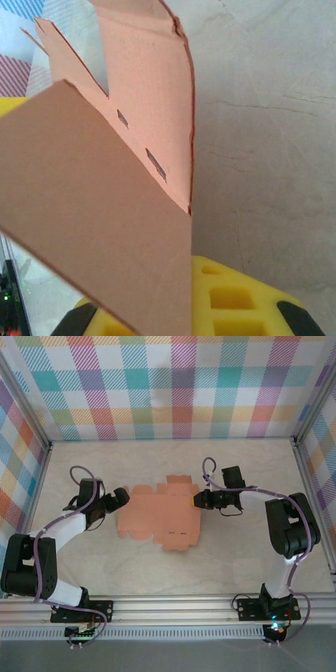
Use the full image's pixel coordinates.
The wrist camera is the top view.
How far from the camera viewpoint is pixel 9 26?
590mm

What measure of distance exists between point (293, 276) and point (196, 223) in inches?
2.62

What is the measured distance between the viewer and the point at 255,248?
142mm

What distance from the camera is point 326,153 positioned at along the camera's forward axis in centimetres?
11.9

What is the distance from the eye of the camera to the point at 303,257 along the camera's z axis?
12.3 centimetres

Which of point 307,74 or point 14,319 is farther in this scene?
point 14,319

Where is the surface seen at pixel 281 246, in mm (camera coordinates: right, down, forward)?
(55, 39, 131)

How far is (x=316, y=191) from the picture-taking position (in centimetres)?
12.1

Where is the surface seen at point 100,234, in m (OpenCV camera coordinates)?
(-0.013, 0.013, 0.055)

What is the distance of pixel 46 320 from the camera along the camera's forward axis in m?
0.368

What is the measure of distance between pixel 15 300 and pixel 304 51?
0.541m

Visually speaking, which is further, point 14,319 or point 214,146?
point 14,319

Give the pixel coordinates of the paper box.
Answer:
(101, 210)

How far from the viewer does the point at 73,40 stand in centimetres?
40.0

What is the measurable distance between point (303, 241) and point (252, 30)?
120 millimetres

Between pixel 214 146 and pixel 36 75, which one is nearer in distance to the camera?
pixel 214 146

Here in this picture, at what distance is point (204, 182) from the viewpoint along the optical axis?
17.5cm

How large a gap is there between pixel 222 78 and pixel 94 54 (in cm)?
21.7
